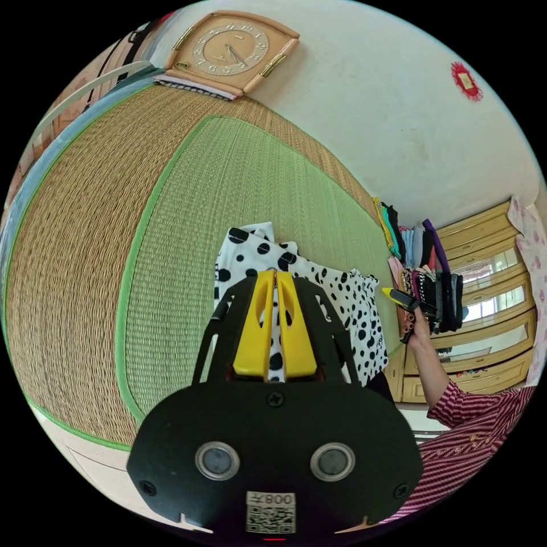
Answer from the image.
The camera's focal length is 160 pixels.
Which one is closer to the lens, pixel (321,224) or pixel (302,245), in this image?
Of pixel (321,224) and pixel (302,245), the one in front from the camera's view is pixel (302,245).
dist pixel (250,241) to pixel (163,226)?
The estimated distance from pixel (163,226) to pixel (250,241) is 161 millimetres.
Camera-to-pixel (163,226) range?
Along the camera's viewing axis, pixel (163,226) is 228 millimetres out.
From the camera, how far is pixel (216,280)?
Pixel (216,280) has a depth from the camera of 264 millimetres.
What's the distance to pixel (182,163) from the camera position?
The distance between the lens and pixel (182,163) is 263 millimetres.
